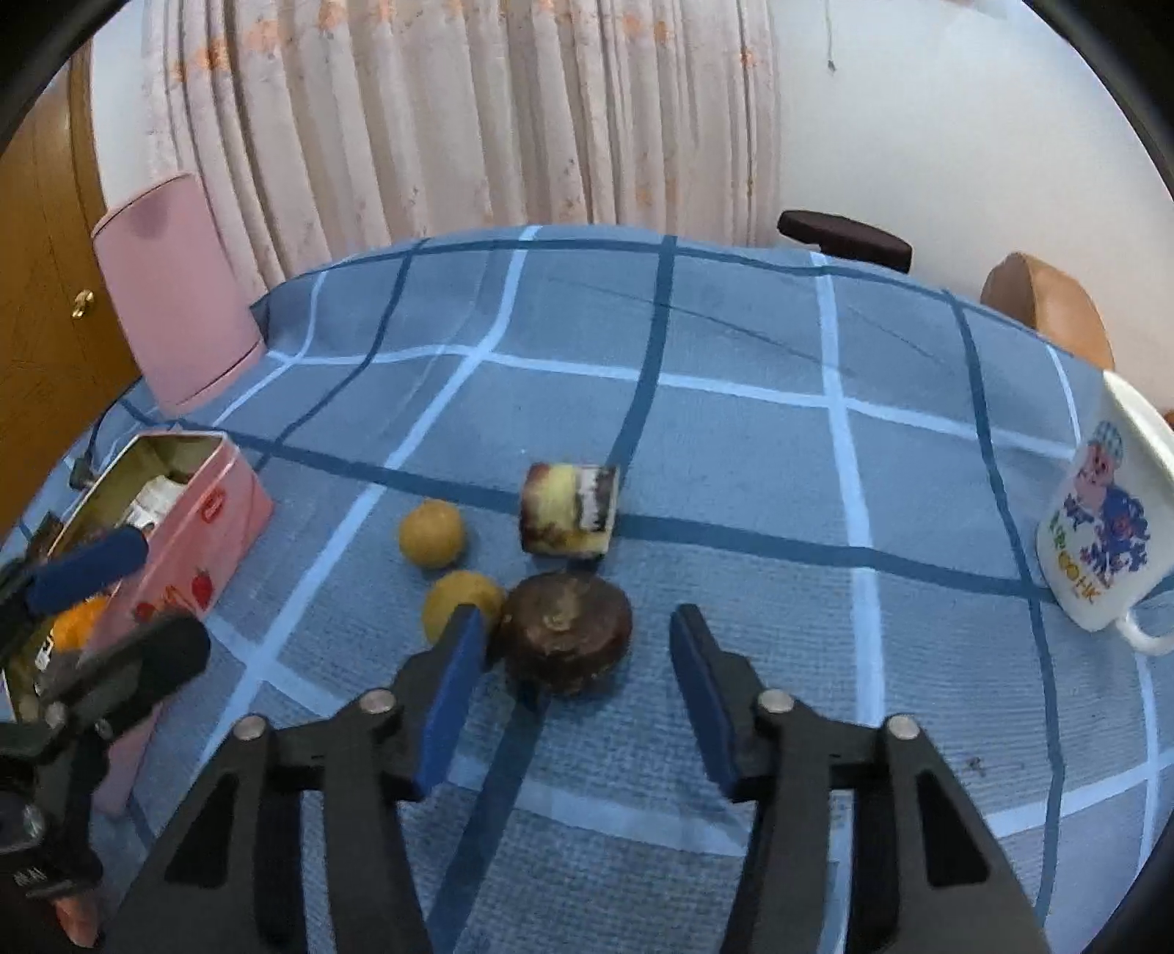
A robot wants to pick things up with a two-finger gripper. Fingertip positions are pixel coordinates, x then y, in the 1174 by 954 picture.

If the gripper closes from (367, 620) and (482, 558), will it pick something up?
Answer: No

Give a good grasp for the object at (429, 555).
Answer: [[382, 575], [492, 516]]

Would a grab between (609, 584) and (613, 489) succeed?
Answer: Yes

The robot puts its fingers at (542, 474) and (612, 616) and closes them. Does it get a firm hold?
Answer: No

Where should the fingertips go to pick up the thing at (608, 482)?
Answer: [[508, 527], [643, 536]]

